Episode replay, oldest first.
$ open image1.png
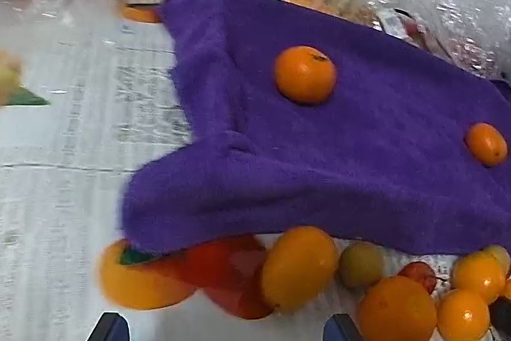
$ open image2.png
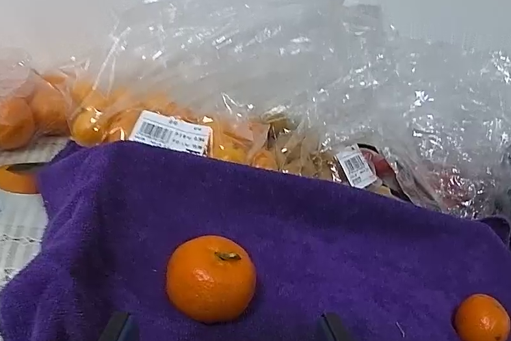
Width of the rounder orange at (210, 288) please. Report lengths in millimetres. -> Approx. 42 mm.
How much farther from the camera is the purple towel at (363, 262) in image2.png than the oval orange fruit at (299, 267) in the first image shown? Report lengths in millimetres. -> 99 mm.
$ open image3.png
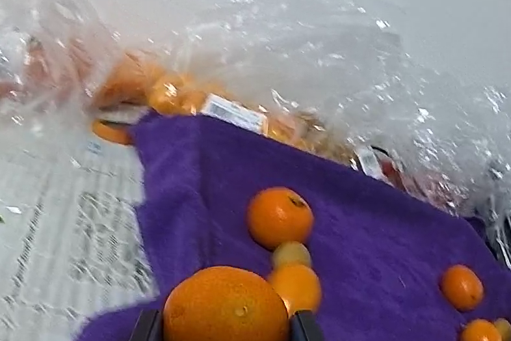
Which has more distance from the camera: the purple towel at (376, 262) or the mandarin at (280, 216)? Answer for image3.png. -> The purple towel.
